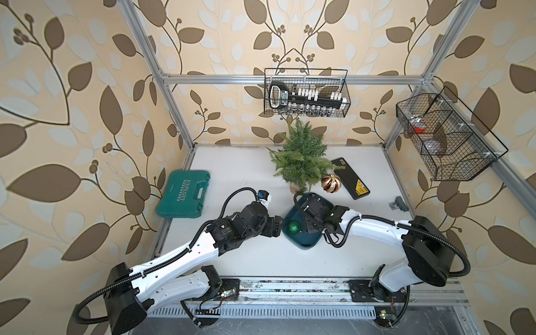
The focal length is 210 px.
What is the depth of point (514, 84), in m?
0.598
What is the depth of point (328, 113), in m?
0.900
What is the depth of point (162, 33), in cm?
81.4
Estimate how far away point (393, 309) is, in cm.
70.8
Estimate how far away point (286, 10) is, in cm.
75.7
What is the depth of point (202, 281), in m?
0.623
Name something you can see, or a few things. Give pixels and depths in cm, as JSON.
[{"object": "black socket tool set", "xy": [282, 96], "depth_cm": 86.0}, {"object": "red item in basket", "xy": [417, 130], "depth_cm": 83.2}]
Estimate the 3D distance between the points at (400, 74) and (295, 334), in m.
1.122
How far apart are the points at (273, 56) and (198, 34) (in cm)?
31.2
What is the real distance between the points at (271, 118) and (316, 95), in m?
0.342
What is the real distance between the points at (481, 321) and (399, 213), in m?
0.417
